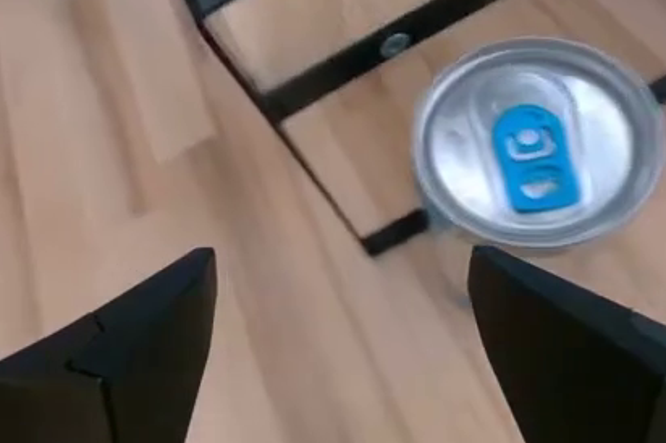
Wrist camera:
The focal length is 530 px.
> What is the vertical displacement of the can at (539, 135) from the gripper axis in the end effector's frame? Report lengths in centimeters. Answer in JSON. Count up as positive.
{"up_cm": 2.3}
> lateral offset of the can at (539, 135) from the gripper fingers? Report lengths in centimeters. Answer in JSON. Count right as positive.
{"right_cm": 4.4}
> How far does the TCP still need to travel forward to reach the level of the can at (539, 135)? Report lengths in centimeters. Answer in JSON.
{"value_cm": 1.8}
